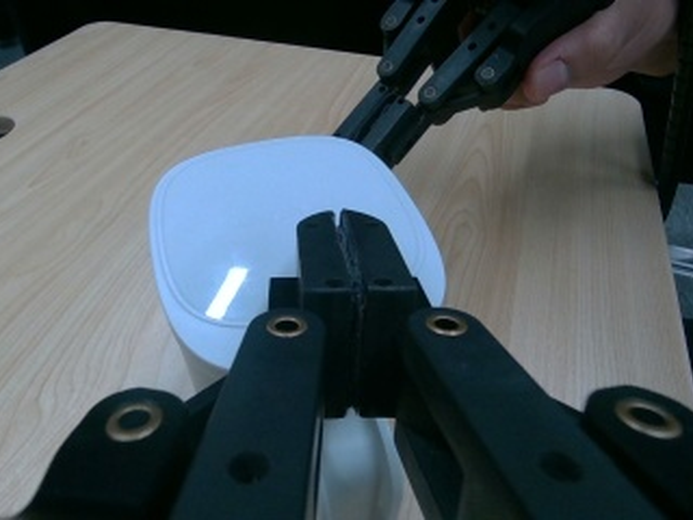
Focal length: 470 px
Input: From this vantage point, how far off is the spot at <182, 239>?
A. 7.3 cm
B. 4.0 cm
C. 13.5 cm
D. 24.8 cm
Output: C
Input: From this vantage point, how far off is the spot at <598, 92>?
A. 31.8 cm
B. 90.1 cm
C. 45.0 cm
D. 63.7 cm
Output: C
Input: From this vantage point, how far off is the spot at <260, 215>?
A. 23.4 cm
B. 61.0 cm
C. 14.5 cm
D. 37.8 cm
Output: C
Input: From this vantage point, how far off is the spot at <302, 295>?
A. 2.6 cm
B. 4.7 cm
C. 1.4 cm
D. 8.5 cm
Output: D
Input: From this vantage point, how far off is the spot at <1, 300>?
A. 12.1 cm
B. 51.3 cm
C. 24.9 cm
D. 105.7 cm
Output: C
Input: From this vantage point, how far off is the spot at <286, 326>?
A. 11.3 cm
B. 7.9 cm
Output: B
